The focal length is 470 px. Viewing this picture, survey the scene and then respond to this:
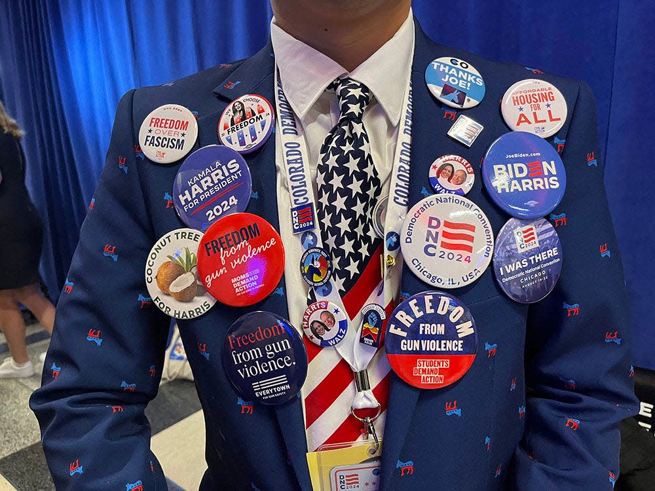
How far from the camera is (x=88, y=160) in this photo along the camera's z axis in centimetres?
324

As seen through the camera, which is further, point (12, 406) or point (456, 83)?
point (12, 406)

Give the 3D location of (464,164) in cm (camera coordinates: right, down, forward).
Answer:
(19, -11, 63)

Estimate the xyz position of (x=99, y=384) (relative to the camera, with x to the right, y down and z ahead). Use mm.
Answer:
(-317, 193, 647)

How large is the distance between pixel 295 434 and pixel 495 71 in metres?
0.59

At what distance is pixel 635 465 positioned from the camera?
1.06m

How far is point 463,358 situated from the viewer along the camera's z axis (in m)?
0.60

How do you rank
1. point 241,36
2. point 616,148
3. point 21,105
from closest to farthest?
point 616,148, point 241,36, point 21,105

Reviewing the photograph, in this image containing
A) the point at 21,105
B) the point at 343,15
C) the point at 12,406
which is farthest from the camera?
the point at 21,105

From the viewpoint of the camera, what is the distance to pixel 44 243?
3.54 metres

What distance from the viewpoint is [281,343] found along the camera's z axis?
607 mm

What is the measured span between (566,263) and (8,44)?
4.09 metres

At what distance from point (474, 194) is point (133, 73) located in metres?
2.54

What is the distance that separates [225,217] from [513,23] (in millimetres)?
1041

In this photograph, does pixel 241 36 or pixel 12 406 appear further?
pixel 12 406

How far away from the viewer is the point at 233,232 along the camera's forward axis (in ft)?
2.07

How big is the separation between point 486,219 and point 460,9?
0.97m

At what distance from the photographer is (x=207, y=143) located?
0.68 metres

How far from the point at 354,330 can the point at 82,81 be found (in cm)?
321

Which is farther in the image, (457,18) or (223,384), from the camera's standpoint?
(457,18)

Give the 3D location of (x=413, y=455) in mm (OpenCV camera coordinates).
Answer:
(113, 275, 609)

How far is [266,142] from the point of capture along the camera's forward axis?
26.0 inches

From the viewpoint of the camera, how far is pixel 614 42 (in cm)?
114
